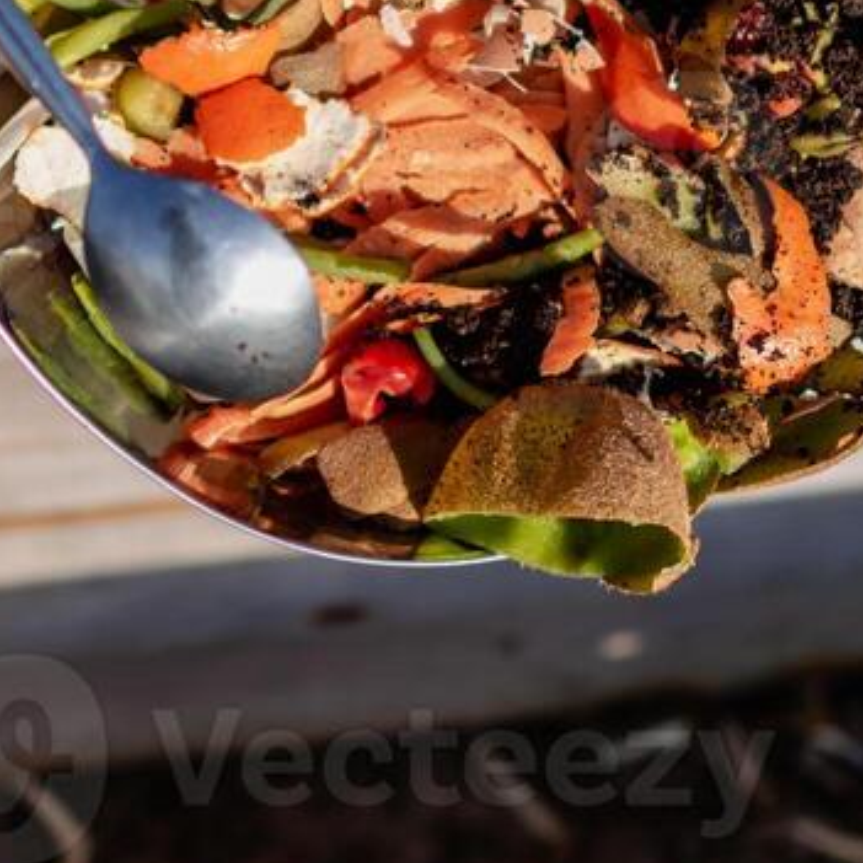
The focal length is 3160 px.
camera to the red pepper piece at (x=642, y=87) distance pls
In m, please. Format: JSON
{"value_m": 0.765}

